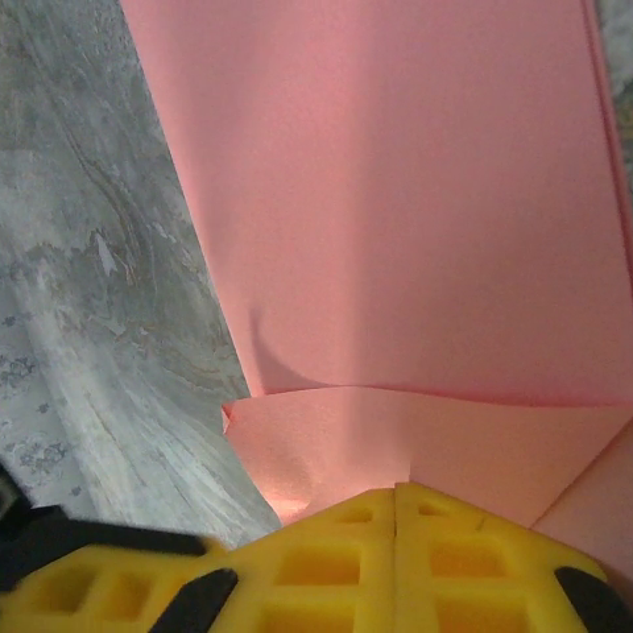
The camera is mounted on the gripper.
[request] The paper at pixel 398,168 — how much sideways and how much up or down to line up?
[reply] right: 0.00 m; up: 0.06 m
